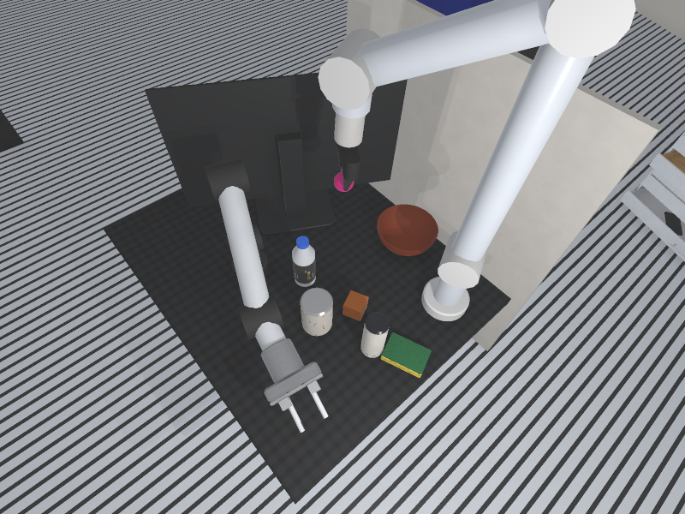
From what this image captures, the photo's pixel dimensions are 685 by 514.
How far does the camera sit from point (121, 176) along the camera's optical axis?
2.190 meters

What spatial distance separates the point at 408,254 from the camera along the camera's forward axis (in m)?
1.119

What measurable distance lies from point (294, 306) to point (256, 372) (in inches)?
7.42

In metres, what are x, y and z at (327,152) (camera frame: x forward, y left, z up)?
(1.106, 0.039, 0.272)

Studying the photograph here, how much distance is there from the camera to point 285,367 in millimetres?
829

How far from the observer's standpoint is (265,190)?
3.821ft

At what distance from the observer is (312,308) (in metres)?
0.942

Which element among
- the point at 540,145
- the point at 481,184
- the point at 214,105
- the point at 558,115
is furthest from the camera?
the point at 214,105

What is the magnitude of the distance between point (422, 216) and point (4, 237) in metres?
1.922

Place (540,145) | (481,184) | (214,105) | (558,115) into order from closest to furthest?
(558,115)
(540,145)
(481,184)
(214,105)

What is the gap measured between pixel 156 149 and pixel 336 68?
6.476ft

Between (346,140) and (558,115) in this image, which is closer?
(558,115)

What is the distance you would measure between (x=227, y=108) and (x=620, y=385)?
170.8 centimetres

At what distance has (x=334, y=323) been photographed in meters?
1.045

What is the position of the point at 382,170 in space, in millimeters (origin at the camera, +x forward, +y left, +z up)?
(1202, -113, 247)

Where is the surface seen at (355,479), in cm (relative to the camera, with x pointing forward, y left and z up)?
(141.2, -4.4, -74.1)

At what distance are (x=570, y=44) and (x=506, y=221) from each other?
31.27 inches

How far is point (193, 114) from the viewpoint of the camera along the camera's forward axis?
0.932m

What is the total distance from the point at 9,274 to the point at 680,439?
8.948 feet

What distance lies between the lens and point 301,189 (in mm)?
1156

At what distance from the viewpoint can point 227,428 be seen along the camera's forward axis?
1.491 metres

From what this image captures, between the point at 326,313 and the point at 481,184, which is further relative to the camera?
the point at 326,313
